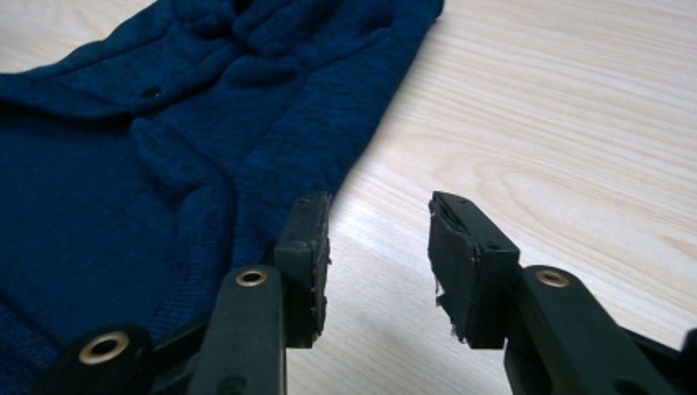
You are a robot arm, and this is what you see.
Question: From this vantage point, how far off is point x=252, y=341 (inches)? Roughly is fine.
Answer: 2 inches.

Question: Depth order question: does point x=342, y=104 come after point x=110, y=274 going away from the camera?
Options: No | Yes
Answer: Yes

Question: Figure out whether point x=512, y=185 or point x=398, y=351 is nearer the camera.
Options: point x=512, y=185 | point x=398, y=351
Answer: point x=398, y=351

